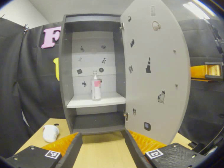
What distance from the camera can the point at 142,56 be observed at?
0.352 metres

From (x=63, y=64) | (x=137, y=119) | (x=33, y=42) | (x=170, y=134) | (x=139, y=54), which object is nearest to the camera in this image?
(x=170, y=134)

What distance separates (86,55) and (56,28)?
68.0 cm

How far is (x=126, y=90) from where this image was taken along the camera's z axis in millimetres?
545

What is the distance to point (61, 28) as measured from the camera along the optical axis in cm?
40.9

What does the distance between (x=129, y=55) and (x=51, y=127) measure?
784 mm

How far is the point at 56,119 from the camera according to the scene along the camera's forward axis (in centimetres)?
87.3

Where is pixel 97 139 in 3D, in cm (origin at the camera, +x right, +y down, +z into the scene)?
(-10.0, 48.2, 59.5)

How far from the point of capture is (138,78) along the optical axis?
0.406m

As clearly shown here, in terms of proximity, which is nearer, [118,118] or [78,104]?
[78,104]

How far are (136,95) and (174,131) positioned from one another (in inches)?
10.27

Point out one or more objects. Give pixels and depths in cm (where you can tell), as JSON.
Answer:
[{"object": "cabinet door", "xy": [154, 69], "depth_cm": 29.4}, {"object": "wooden table", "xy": [100, 158]}, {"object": "bottle", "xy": [96, 85], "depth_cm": 57.8}]

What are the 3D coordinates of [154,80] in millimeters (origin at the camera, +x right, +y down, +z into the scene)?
(145, -13, 302)

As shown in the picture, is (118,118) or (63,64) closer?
(63,64)

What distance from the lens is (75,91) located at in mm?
769

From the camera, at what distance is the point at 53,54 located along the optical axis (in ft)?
2.769

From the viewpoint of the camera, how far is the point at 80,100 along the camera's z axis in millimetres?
594

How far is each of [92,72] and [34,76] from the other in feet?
2.222
